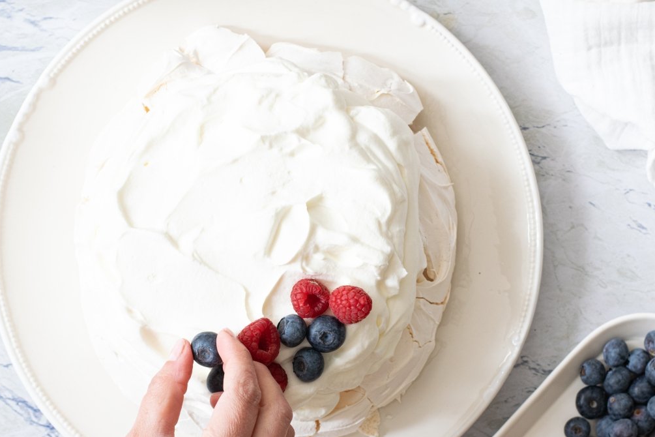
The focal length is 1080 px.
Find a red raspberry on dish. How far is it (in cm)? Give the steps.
Pixel: (261, 340)
Endpoints: (253, 322), (270, 362)
Span in the image = √((270 − 253)² + (362 − 322)²) = 43 px
Real span ≈ 2.2 cm
Depth = focal length × real span ÷ span in the image = 1080 × 2.2 ÷ 43 = 55.3 cm
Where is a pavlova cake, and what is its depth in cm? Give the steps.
Pixel: (266, 220)
Endpoints: (100, 136), (441, 312)
Span in the image = √((441 − 100)² + (312 − 136)²) = 384 px
Real span ≈ 20.2 cm
Depth = focal length × real span ÷ span in the image = 1080 × 20.2 ÷ 384 = 56.8 cm
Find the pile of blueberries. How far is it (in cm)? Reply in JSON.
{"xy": [635, 415], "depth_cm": 67.6}
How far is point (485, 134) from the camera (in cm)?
67.0
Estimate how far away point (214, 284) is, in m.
0.560
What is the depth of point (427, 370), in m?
0.668
